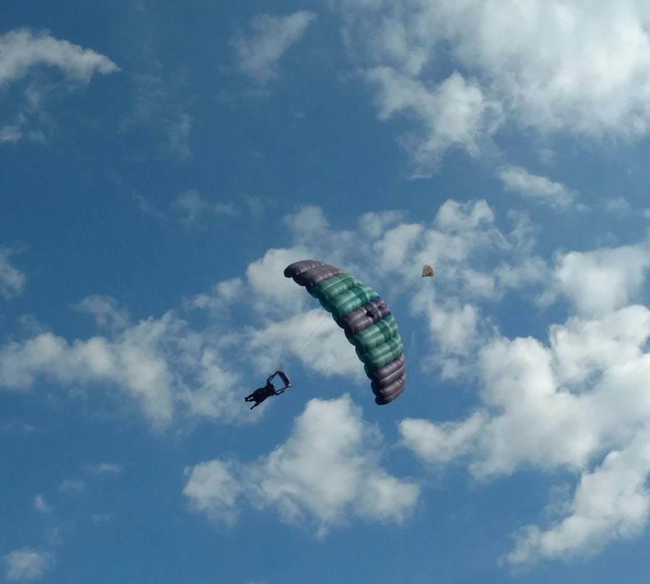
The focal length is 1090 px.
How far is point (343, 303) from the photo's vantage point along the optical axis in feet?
221

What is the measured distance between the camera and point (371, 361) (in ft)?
220

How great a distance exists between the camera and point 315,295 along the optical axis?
68.0 meters

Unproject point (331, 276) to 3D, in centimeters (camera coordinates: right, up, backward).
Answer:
(44, 98, -6906)

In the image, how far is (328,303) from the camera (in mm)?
67500

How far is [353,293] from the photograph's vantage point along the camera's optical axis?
68.8 m

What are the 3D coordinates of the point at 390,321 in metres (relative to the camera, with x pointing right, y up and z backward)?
(4.17, -1.87, -69.56)

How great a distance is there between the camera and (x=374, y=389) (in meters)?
67.8

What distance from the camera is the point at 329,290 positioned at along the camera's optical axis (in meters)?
67.8

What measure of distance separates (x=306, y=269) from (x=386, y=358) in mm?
7541

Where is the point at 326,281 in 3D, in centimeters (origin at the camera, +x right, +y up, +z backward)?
(11, 66, -6838)

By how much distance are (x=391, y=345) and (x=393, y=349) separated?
317 millimetres

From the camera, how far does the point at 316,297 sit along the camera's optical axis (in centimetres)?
6812

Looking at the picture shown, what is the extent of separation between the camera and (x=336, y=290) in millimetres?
68062
